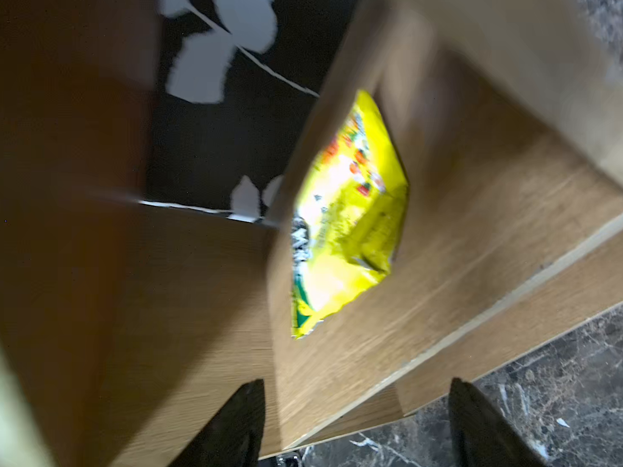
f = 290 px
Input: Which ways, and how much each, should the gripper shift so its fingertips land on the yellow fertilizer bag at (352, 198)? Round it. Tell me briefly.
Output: Travel 0 inches left, 1 inch up and 4 inches forward.
